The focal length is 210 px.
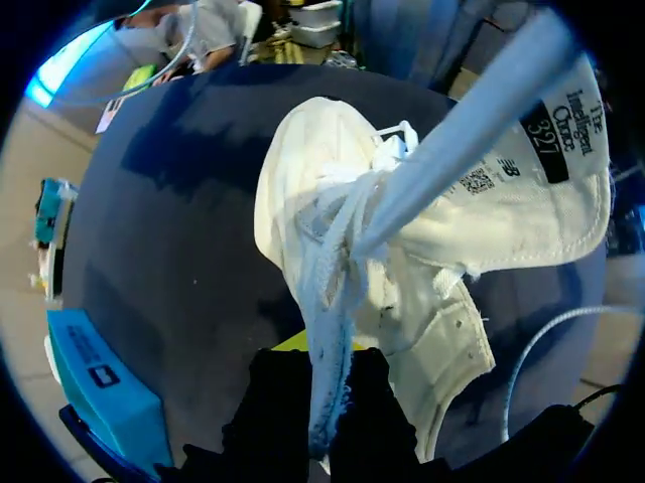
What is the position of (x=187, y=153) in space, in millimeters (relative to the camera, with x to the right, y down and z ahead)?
(-215, -151, 272)

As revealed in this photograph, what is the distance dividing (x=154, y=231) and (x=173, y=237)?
5.1cm

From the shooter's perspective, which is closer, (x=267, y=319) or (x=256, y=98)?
(x=267, y=319)

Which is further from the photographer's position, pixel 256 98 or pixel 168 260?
pixel 256 98

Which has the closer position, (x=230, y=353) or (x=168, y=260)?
(x=230, y=353)

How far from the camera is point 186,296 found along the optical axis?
0.24 metres

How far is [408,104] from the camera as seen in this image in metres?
0.25

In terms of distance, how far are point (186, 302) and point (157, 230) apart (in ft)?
0.41

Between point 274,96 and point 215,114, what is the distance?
0.11 meters

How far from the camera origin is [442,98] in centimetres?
24.5

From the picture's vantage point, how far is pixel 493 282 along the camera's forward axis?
205 millimetres

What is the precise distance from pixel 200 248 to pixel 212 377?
0.585 feet

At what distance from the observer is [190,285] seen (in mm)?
240

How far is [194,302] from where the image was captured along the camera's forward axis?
237 mm

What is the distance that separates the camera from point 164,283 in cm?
24.5

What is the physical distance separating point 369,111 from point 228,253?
268mm

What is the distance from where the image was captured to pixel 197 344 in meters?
0.23

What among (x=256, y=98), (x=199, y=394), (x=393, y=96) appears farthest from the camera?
(x=256, y=98)

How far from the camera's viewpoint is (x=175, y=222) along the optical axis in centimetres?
25.6

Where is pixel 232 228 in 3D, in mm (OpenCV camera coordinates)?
(-108, -22, 245)

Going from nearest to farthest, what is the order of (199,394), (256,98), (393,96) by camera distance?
1. (199,394)
2. (393,96)
3. (256,98)

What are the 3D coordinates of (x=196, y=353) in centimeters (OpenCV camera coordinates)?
(-17.0, 14.6, 22.7)

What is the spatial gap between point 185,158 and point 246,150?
0.12 meters
